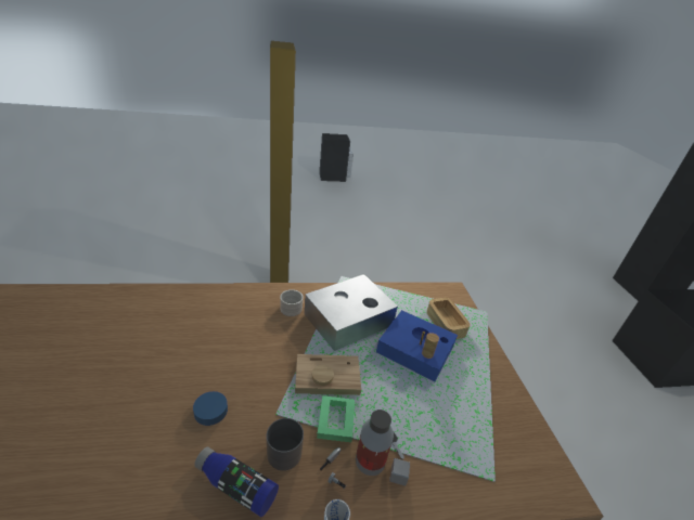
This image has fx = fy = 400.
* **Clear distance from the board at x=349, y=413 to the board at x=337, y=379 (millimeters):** 13
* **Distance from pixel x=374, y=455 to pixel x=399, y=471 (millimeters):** 52
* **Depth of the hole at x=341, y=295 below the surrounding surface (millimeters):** 6
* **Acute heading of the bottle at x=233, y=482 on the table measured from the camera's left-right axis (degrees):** 27
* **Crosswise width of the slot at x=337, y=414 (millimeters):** 28
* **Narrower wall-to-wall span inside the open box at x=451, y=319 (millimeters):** 41
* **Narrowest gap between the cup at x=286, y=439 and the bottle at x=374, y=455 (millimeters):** 83
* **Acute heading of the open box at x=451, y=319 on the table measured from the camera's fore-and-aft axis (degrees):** 22
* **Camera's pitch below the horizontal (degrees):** 34
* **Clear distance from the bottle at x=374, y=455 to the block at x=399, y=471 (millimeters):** 10
